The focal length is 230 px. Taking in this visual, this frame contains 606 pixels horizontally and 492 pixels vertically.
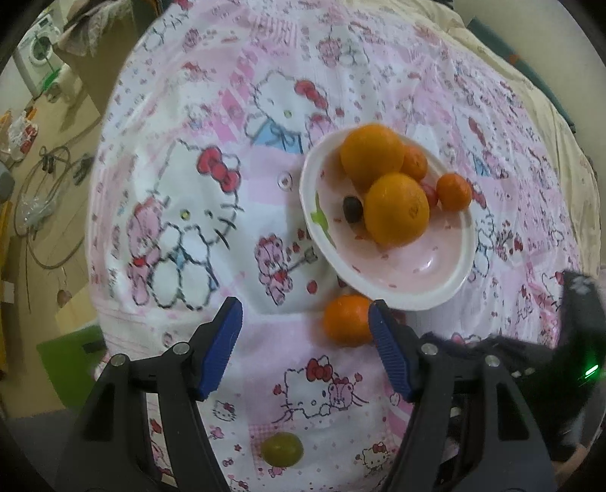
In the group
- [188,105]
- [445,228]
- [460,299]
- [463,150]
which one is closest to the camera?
[188,105]

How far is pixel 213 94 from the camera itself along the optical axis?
195 mm

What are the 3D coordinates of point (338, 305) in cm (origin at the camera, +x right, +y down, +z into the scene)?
(2.5, 4.5, 16.1)

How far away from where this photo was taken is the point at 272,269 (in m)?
0.177

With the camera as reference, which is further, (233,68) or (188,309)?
(233,68)

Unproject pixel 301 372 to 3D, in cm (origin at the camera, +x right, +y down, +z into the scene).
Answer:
(-0.2, 9.7, 15.6)

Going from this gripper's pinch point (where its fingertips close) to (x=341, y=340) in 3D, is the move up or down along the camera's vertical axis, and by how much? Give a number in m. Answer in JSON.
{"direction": "down", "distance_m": 0.035}

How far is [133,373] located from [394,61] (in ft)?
1.716

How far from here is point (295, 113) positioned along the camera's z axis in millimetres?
227

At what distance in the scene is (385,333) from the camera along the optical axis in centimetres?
9.1

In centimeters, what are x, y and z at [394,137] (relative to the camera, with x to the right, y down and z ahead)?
(8.3, -9.7, 18.7)

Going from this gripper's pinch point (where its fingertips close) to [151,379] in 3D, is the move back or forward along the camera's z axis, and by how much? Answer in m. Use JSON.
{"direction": "back", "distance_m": 0.073}

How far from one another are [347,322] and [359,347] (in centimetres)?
4.4

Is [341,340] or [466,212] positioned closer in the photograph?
[341,340]

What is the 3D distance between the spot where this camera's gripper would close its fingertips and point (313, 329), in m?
0.055

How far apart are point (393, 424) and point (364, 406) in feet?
0.119

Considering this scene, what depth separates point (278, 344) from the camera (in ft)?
0.525

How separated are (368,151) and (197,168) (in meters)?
0.143

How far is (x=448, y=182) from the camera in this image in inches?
7.97

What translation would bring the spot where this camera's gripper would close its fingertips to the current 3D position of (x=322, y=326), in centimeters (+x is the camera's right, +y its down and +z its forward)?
(1.5, 3.2, 4.6)

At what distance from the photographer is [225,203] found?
0.563 feet

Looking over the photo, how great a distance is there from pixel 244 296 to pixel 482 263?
0.270 m

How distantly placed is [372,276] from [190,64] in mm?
321

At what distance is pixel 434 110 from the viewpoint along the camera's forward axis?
0.289 m

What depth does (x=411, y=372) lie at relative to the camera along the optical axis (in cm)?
6.4

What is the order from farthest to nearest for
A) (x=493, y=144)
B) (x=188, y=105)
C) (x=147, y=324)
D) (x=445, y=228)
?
1. (x=493, y=144)
2. (x=445, y=228)
3. (x=188, y=105)
4. (x=147, y=324)
